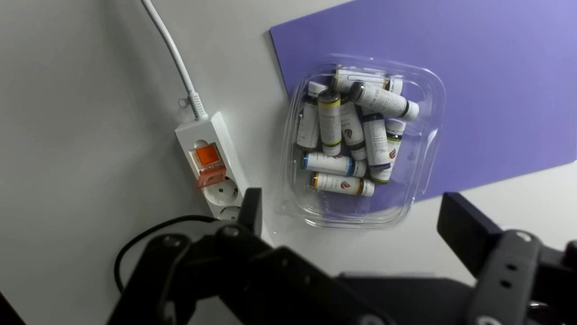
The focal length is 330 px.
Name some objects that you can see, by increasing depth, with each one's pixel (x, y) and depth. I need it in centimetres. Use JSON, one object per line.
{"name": "small glass bottle", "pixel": [368, 95], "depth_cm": 34.0}
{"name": "small glass bottle", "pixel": [329, 101], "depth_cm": 34.3}
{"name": "purple mat", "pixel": [507, 70], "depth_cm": 38.1}
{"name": "small glass bottle", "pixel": [308, 133], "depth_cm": 38.1}
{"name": "small glass bottle", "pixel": [353, 134], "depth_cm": 38.1}
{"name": "small glass bottle", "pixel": [395, 128], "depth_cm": 38.3}
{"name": "small glass bottle", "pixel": [349, 185], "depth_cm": 40.5}
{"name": "white power strip", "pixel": [224, 198], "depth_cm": 40.5}
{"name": "clear plastic container", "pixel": [391, 203], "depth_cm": 43.7}

